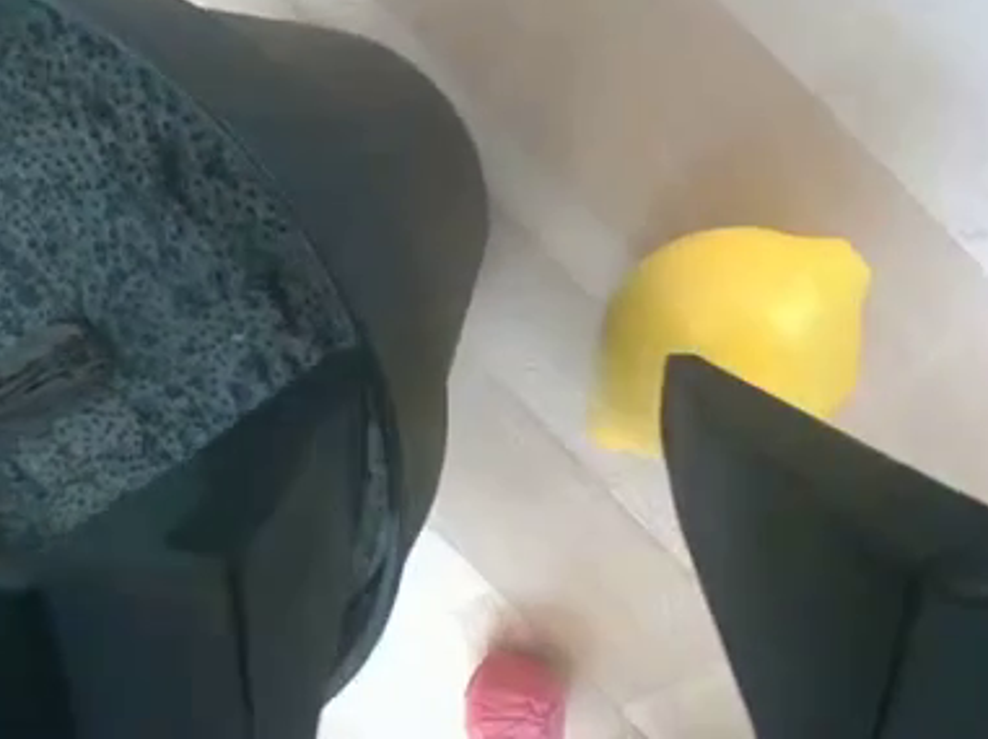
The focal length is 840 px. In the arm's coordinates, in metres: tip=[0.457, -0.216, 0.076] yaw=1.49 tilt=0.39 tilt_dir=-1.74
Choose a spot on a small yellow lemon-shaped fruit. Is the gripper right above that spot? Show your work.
Small yellow lemon-shaped fruit: at (742, 296)
Where the gripper would land: (636, 243)
Error right in the image ≈ 0.024 m
Error up in the image ≈ 0.004 m
Image right, in the arm's axes = (cos(yaw), sin(yaw)) = (cos(1.49), sin(1.49)) = (0.081, 0.997)
Image up, in the arm's axes = (-sin(yaw), cos(yaw)) = (-0.997, 0.081)
Move = error right * image right + error up * image up = 0.024 * (0.081, 0.997) + 0.004 * (-0.997, 0.081) = (-0.002, 0.024) m
Goal = tip + move = (0.457, -0.216) + (-0.002, 0.024) = (0.455, -0.192) m
Length of the move = sqrt((-0.002)^2 + 0.024^2) = 0.024 m
Lined up (within 0.02 m)? 0.024 >= 0.02, so no
